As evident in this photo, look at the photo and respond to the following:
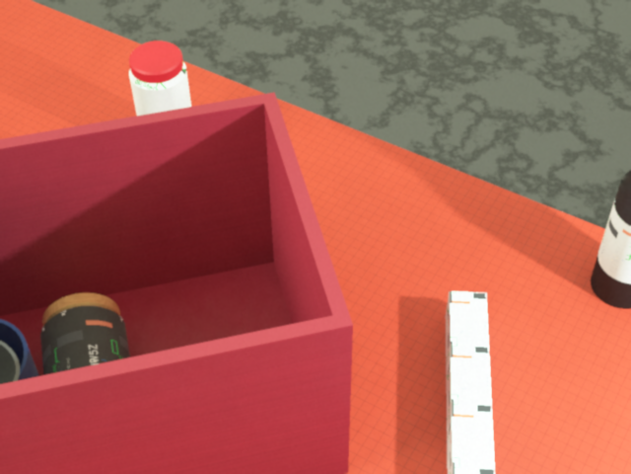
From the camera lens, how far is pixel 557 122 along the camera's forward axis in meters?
2.569

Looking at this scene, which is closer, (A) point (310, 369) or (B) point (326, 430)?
(A) point (310, 369)

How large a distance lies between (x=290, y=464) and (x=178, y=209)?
26.2cm

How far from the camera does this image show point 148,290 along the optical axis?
3.379ft

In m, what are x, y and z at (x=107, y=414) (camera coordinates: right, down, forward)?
(-0.150, 0.128, 0.740)

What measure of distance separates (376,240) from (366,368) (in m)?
0.161

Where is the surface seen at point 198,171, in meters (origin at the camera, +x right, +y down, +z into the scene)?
(-0.106, -0.060, 0.930)

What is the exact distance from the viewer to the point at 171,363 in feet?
2.340

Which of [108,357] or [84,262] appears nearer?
[108,357]

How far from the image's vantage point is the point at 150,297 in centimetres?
102.4

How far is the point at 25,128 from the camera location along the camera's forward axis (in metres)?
1.192

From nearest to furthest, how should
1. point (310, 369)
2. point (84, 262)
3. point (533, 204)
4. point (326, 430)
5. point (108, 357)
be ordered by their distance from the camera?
point (310, 369), point (326, 430), point (108, 357), point (84, 262), point (533, 204)

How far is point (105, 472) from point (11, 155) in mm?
277

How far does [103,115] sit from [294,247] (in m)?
0.433

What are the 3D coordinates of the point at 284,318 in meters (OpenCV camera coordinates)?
(-0.031, 0.080, 1.006)

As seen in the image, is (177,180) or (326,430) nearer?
(326,430)

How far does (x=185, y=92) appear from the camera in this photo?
1097mm

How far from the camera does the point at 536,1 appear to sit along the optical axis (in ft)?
9.511

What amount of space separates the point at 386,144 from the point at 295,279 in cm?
31.3

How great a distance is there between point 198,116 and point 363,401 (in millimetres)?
302

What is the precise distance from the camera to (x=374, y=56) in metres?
2.745

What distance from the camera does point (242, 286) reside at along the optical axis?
103.2cm

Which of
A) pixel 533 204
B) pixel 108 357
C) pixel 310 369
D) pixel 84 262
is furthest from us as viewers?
pixel 533 204
